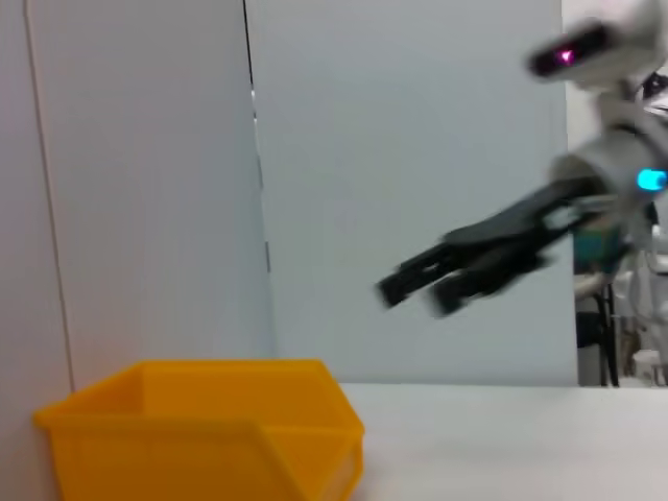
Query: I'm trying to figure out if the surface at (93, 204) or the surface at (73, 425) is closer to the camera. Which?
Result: Of the surface at (93, 204) and the surface at (73, 425), nearest the camera position is the surface at (73, 425).
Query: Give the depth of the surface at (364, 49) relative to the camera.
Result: Seen from the camera, the surface at (364, 49) lies at a depth of 82.0 centimeters.
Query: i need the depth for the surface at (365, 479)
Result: In camera coordinates, the surface at (365, 479) has a depth of 58.8 centimeters.
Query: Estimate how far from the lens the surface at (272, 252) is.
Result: The range from the camera to the surface at (272, 252) is 89.3 centimeters.
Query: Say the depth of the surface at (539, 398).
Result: The range from the camera to the surface at (539, 398) is 75.4 centimeters.
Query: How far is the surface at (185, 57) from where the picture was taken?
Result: The camera depth at the surface at (185, 57) is 71.5 centimeters.
